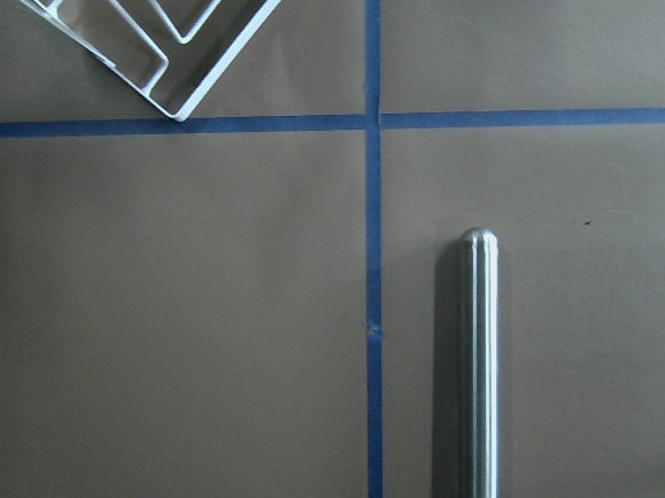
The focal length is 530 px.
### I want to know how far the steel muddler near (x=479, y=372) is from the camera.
33 centimetres

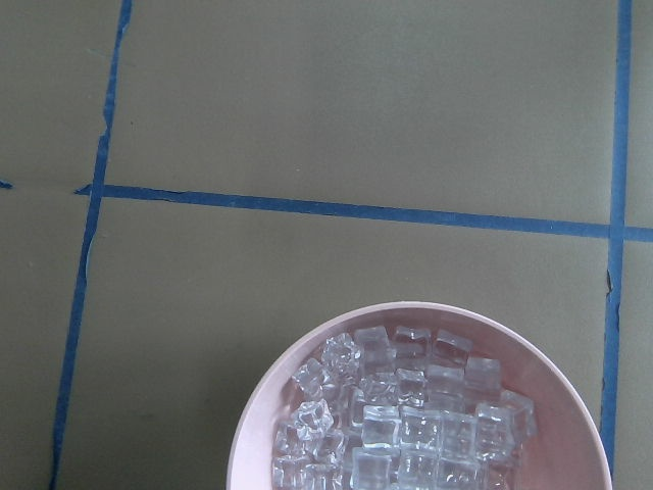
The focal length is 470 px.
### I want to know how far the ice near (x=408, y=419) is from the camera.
29 centimetres

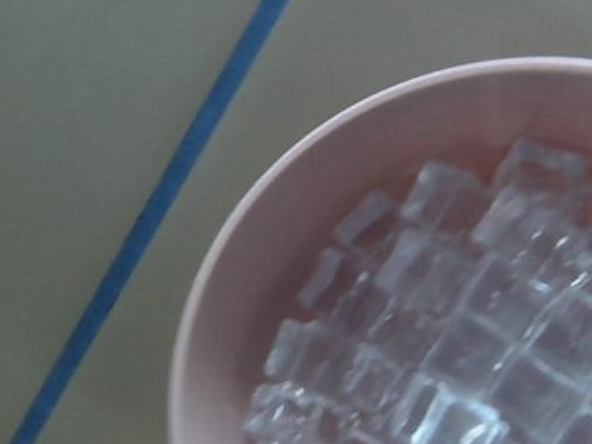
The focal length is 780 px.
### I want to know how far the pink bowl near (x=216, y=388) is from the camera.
25 centimetres

